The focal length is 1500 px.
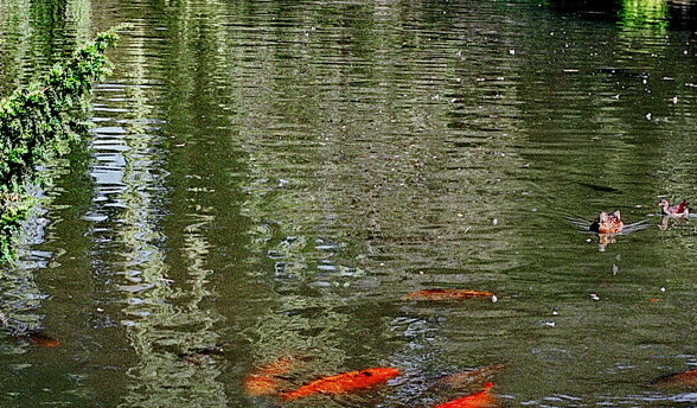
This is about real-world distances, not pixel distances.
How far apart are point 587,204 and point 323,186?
3.17 meters

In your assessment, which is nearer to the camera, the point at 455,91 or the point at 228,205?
the point at 228,205

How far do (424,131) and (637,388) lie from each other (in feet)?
33.9

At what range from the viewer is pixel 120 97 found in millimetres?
23578

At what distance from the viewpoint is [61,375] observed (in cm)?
1187

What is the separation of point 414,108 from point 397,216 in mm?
6906

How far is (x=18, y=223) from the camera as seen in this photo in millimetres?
11913

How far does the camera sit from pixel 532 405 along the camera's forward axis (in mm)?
11542

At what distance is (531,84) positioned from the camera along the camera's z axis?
26.4m

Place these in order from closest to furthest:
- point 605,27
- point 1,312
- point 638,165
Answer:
point 1,312, point 638,165, point 605,27

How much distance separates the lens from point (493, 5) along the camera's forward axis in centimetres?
3937

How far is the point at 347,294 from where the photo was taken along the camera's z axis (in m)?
14.1

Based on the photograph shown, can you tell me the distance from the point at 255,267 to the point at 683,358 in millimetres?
4418

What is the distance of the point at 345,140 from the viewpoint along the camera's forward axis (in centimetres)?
2092

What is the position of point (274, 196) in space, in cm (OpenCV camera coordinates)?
(-87, -9, 1763)

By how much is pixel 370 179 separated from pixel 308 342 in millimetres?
6045

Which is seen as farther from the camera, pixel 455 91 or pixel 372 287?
pixel 455 91

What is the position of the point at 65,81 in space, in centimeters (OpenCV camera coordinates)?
(-220, -96, 1170)

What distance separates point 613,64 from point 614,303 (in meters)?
15.7

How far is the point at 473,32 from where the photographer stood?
1311 inches

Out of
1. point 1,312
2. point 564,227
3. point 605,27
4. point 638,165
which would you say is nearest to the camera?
point 1,312

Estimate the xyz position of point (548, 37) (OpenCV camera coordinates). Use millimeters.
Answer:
(4376, -3646, 32982)

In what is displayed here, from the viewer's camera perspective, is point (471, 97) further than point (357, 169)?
Yes
